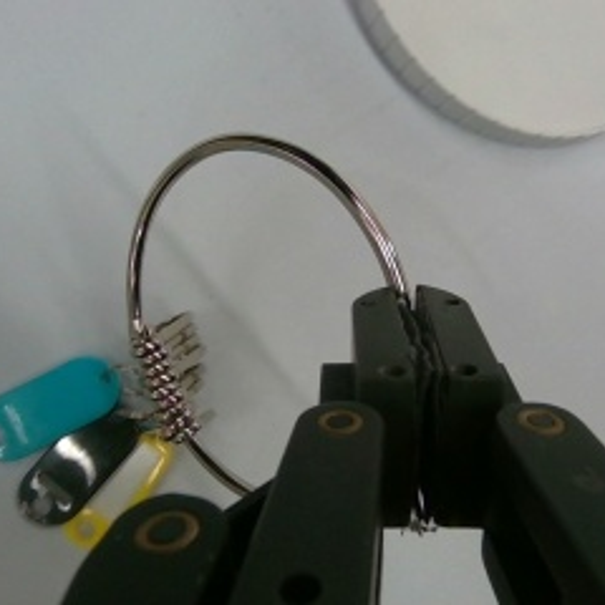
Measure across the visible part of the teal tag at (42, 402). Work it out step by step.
Physical size ≈ 2.0 cm
Endpoints: (32, 381), (60, 438)
Size in pixels = √((60 - 32)² + (438 - 381)²) = 64 px
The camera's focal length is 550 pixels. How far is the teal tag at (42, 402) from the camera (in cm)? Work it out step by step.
Distance from the camera = focal length × physical size / size in pixels = 550 × 2.0 / 64 = 17.2 cm
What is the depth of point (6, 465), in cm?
18.1
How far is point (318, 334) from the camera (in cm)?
21.0
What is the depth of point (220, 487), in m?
0.20
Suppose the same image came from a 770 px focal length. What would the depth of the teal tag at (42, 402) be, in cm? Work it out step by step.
Distance from the camera = focal length × physical size / size in pixels = 770 × 2.0 / 64 = 24.1 cm
